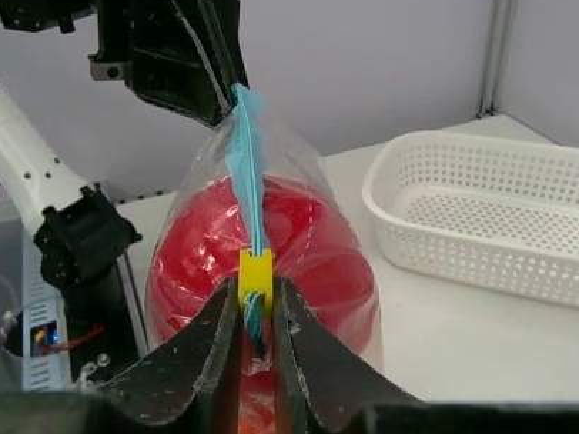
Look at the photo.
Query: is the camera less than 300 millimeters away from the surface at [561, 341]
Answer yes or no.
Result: no
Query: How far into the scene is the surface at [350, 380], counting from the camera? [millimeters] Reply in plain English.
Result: It's 85 millimeters away.
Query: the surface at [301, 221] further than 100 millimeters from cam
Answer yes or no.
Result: yes
